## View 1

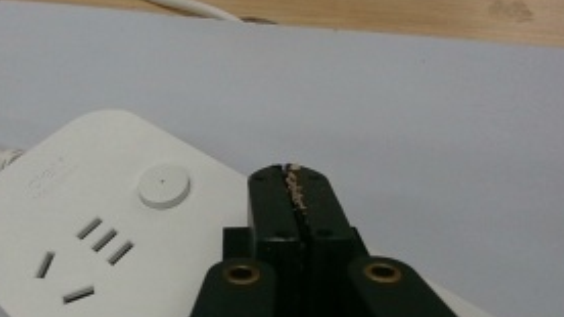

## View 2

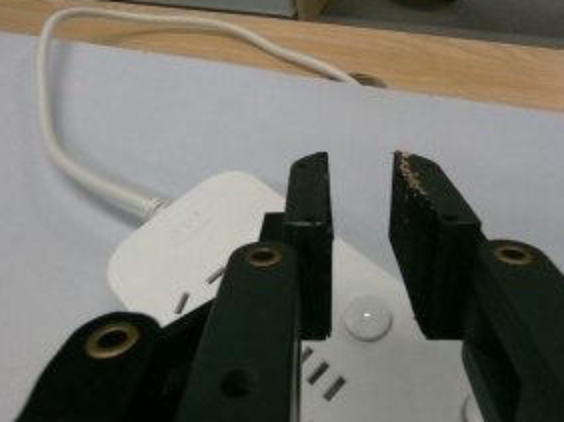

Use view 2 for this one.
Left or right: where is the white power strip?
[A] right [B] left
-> A
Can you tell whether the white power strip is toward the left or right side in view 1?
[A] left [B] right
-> A
